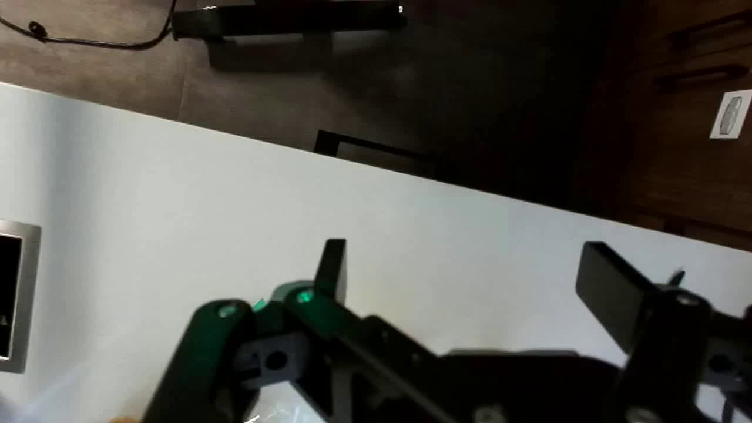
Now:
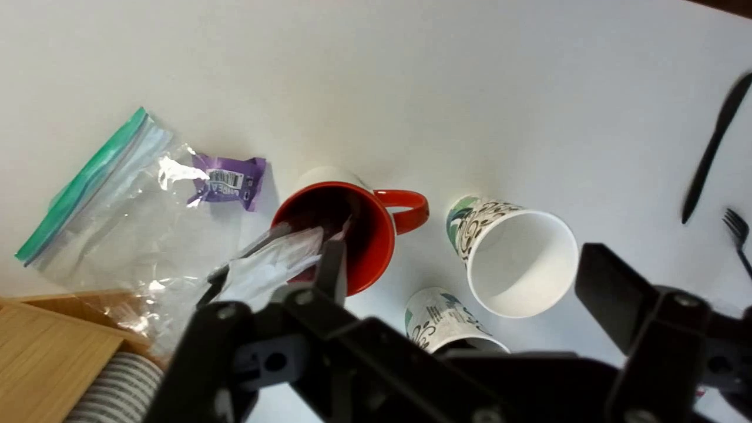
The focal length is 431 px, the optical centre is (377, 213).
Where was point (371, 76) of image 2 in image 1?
[412, 278]
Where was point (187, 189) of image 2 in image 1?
hidden
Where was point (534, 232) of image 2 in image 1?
hidden
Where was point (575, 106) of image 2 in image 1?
[554, 295]
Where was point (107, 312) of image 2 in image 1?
out of view
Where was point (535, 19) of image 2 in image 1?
[524, 241]
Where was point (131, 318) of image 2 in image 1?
out of view
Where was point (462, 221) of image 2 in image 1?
hidden
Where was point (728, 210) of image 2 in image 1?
hidden
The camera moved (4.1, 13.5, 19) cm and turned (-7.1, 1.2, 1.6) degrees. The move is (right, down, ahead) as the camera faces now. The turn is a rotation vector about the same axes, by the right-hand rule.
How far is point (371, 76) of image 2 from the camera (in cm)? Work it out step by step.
In image 1: (412, 278)
Lens distortion: small
Without the rotation = (412, 278) rotated by (7.1, -1.2, -1.6) degrees = (404, 223)
Shift in y = 223 - 76 = 147 px
Pixels from centre = 223 - 213 = 10 px
Depth = (focal length * move down - pixels from centre * move ahead) / shift = (431 * 13.5 - 10 * 19) / 147 = (5818.5 - 190) / 147 = 5628.5 / 147 = 38.3 cm
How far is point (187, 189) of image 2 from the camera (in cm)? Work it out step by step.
In image 1: hidden, so can't triangulate
Depth by eye: about 37.8 cm
